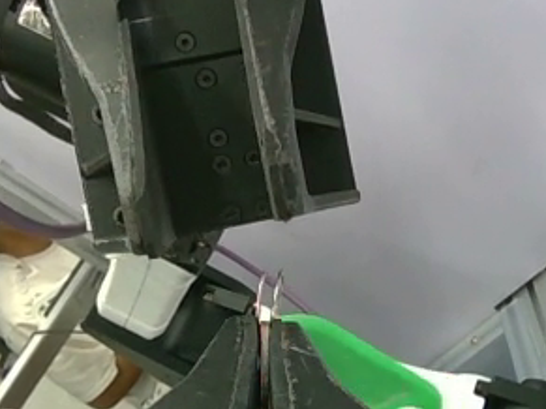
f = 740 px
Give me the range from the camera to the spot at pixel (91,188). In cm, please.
21.6 centimeters

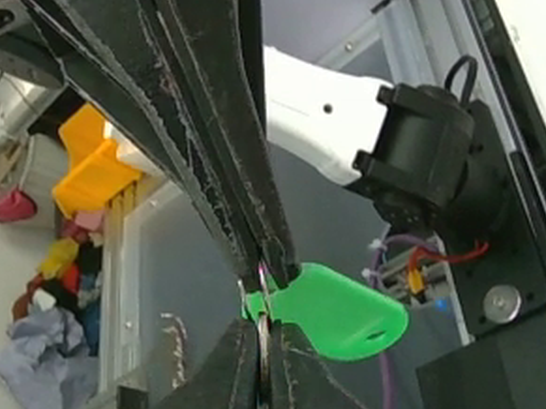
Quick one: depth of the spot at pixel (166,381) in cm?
80.3 centimeters

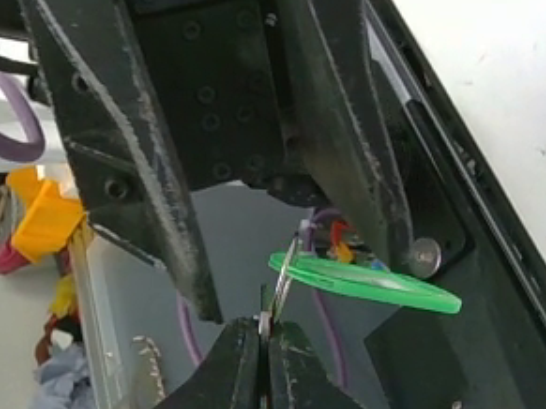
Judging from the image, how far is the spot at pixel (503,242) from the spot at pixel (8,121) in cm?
32.3 centimeters

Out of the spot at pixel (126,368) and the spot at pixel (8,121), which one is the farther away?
The spot at pixel (126,368)

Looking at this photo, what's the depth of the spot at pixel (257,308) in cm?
69.2 centimeters

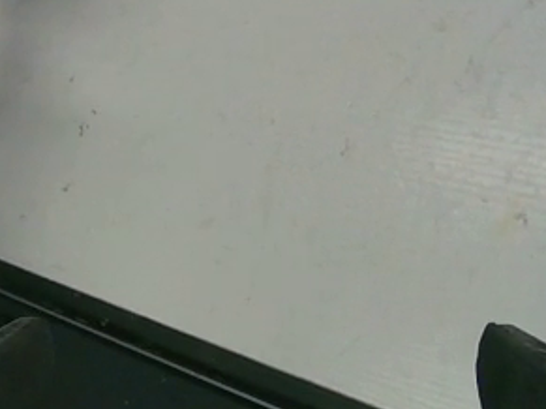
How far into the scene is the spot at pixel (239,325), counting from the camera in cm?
42.0 centimeters

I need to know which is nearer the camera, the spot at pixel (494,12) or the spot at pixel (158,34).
The spot at pixel (494,12)

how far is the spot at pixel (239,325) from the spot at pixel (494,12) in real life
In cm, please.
21.4 centimeters

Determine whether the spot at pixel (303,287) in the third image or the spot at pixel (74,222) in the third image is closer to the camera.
The spot at pixel (303,287) in the third image

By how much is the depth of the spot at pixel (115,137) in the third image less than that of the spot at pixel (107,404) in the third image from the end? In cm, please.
64.4 centimeters

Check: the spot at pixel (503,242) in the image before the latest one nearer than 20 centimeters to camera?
Nope

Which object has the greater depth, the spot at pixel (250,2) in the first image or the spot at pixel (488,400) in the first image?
The spot at pixel (488,400) in the first image

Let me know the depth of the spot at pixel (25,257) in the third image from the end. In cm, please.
284.8 centimeters

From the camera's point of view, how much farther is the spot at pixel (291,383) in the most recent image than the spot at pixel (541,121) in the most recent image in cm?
5.7 centimeters

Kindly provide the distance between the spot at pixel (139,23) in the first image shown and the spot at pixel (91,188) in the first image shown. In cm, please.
5.0 centimeters

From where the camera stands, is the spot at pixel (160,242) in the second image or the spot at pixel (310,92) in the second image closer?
The spot at pixel (310,92) in the second image

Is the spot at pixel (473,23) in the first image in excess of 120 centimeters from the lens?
Nope

